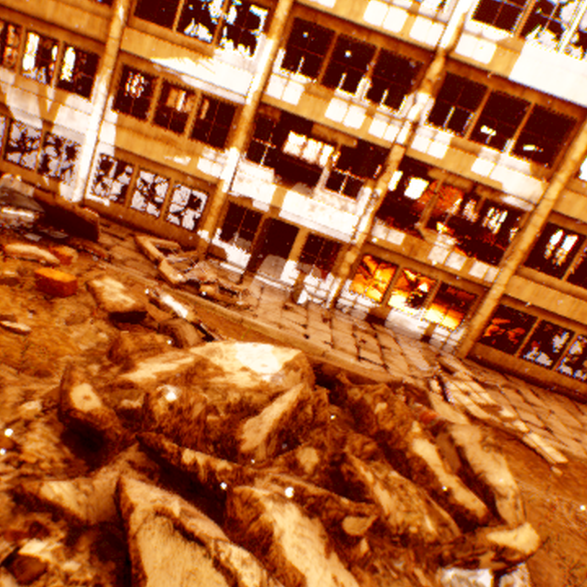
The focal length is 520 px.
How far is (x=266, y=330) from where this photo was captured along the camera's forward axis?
14.3 metres

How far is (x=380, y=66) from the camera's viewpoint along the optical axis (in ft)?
79.1

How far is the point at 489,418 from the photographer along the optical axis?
48.7 ft

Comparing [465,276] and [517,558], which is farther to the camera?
[465,276]

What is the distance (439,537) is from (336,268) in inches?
533

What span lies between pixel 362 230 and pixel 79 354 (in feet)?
40.8

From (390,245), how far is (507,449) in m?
7.76

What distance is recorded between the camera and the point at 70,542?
12.3 ft

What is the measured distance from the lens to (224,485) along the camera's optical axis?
4.62m

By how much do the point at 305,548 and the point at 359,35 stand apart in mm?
16528

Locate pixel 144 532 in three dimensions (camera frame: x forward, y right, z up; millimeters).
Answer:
(3511, -1072, -1710)

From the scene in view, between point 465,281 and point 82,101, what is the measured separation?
14732 mm

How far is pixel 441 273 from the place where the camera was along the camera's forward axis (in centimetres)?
1912

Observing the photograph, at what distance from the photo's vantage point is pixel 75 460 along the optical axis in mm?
5110

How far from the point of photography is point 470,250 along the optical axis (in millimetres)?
26051

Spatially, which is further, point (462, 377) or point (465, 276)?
point (465, 276)

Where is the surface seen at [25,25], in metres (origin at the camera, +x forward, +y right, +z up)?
(17.17, -9.18, 9.09)

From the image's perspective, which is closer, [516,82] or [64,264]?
[64,264]

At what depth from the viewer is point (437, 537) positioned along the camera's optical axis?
6090mm

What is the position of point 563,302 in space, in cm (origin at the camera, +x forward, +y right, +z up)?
(1917, 892, -40)

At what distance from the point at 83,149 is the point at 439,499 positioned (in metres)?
16.4

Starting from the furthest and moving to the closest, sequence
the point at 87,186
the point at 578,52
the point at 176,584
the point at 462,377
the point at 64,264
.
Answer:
the point at 578,52
the point at 87,186
the point at 462,377
the point at 64,264
the point at 176,584

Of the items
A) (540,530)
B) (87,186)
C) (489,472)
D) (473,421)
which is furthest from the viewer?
(87,186)
